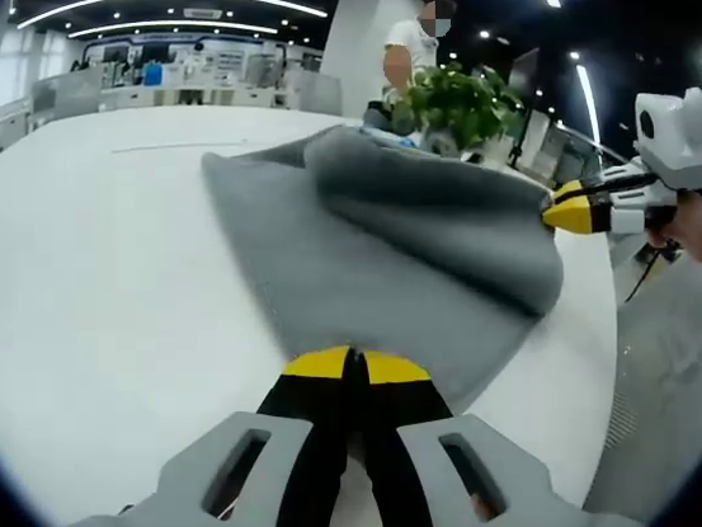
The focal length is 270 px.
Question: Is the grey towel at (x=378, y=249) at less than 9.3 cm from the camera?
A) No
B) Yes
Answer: A

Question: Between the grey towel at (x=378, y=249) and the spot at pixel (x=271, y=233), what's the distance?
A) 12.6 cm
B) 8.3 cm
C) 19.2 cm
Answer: B

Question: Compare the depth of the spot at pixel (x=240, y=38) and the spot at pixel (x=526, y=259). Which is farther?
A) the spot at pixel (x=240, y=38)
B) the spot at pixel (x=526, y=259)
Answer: A

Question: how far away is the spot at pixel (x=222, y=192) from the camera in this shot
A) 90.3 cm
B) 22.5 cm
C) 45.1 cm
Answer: B

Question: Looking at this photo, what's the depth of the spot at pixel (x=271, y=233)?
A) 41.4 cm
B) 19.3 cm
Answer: B

